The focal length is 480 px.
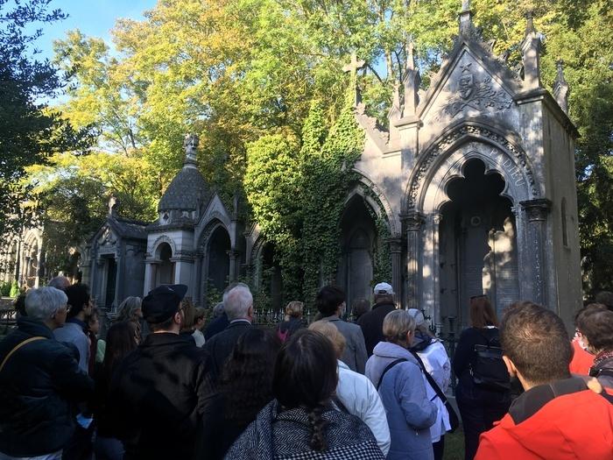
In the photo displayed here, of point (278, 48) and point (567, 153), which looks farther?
point (278, 48)

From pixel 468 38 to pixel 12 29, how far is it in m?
11.5

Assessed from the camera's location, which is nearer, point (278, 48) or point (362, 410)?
point (362, 410)

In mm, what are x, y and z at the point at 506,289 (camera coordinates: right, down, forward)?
(6303, 1876, 15109)

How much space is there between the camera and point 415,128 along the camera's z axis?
14.0 metres

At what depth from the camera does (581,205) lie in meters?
19.0

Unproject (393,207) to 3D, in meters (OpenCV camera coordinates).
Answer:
(2.74, -0.72, 15.10)

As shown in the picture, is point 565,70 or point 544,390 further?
point 565,70

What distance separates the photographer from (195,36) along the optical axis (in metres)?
26.5

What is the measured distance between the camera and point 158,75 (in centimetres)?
2634

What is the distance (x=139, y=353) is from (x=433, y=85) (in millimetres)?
12701

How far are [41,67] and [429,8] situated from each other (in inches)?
741

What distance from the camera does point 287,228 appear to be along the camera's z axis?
684 inches

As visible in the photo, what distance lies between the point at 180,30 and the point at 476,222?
20.1 meters

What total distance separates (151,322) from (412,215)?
11.0 metres

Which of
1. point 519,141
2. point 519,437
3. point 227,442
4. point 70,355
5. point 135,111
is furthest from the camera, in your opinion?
point 135,111

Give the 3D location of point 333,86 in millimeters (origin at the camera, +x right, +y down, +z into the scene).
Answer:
(1255, -6750, 22547)

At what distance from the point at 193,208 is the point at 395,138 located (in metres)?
9.65

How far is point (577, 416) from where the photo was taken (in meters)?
1.77

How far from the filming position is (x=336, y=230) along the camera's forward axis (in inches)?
639

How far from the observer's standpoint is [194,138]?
2242 cm

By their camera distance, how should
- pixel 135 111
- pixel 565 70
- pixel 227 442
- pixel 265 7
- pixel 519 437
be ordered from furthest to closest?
pixel 135 111 → pixel 265 7 → pixel 565 70 → pixel 227 442 → pixel 519 437

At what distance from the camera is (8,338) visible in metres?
3.55
